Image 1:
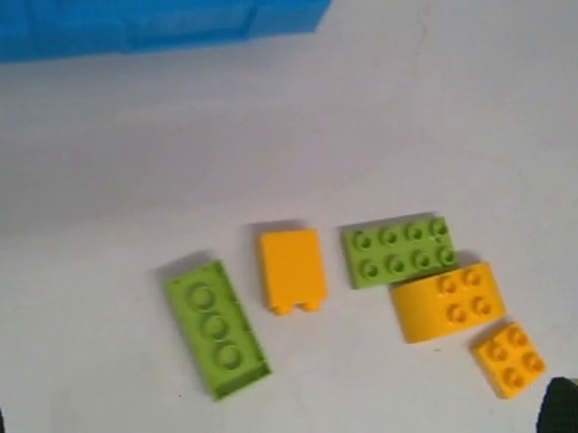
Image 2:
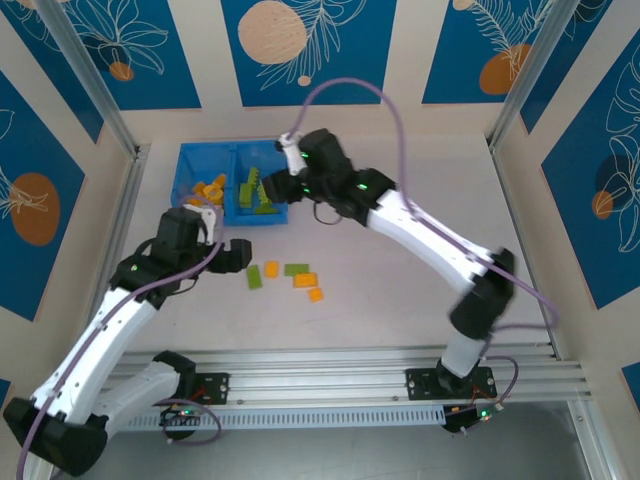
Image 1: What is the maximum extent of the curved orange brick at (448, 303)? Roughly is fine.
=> 61 mm.
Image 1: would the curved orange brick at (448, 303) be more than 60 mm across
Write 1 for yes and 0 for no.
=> 0
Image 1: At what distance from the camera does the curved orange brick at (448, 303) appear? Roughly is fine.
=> 310 mm.
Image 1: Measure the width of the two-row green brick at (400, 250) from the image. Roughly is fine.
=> 38 mm.
